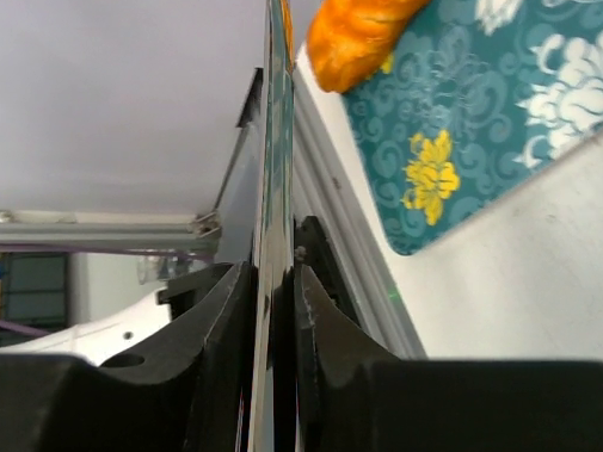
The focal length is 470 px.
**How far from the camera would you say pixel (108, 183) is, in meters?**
The depth is 0.655 meters.

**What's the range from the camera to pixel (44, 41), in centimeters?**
47.6 centimeters from the camera.

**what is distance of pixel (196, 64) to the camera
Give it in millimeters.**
Depth: 555 millimeters.

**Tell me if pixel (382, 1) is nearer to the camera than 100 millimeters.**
No.

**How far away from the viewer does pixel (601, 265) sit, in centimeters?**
22.9 centimeters or so.

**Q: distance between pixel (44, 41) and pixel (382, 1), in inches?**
Estimated: 14.1 inches.

